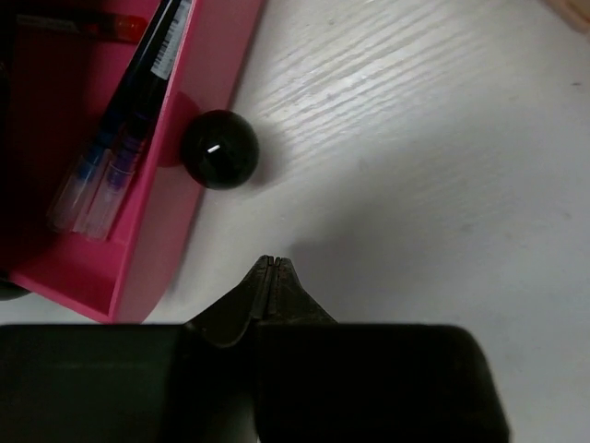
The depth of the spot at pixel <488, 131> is 153 mm.
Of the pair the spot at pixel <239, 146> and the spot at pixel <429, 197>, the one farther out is the spot at pixel <429, 197>.
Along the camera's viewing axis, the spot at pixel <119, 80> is 162 mm out.
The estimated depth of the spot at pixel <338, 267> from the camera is 177 mm.
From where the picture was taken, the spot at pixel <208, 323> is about 80 mm away.
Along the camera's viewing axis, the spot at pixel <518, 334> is 168 mm out.
